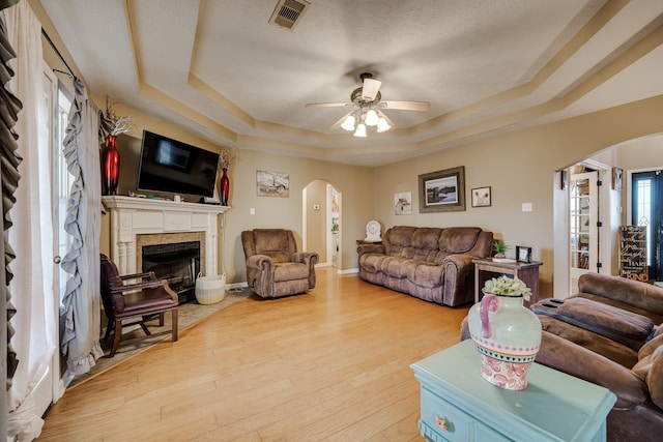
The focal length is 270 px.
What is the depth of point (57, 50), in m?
1.730
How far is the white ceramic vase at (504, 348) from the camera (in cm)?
92.5
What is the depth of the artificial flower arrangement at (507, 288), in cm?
96.0
